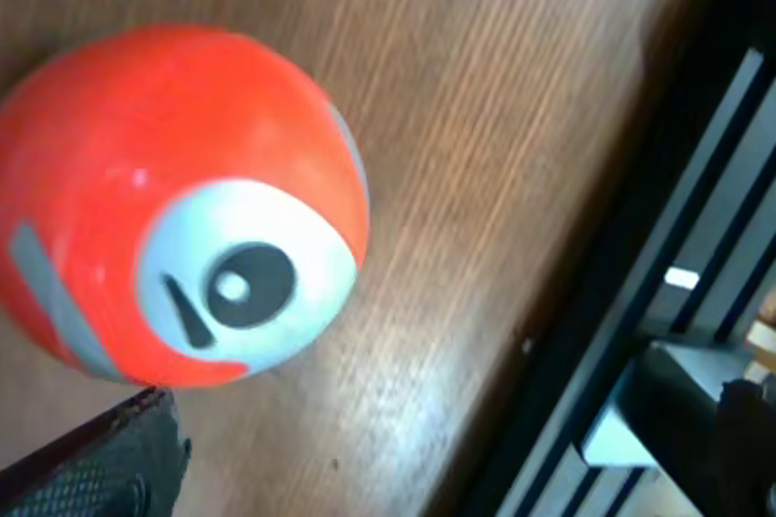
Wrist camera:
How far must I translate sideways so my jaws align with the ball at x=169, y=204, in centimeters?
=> left by 3.5
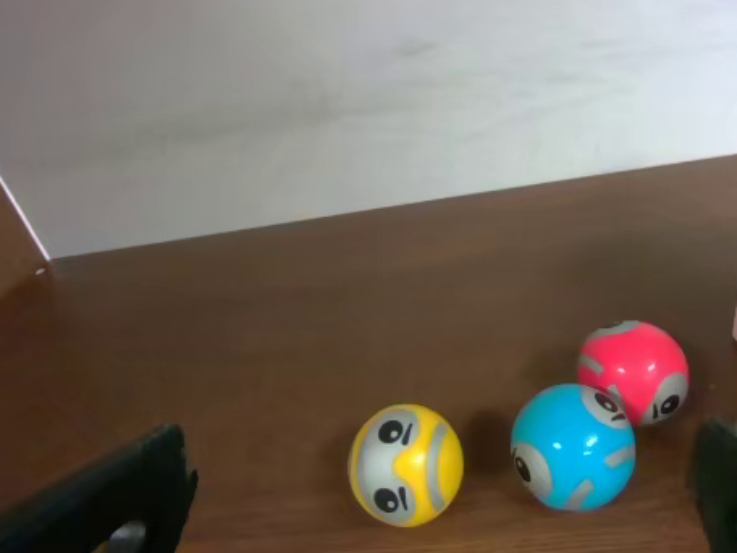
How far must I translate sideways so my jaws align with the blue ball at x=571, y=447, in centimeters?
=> right by 5.6
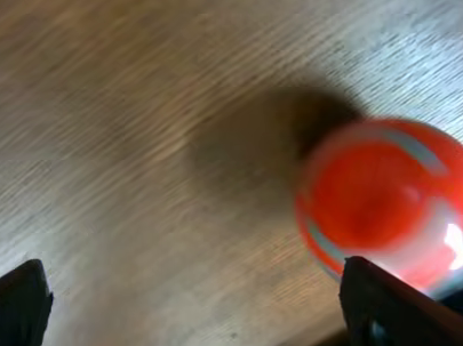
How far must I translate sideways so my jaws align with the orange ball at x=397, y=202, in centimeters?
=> right by 5.7
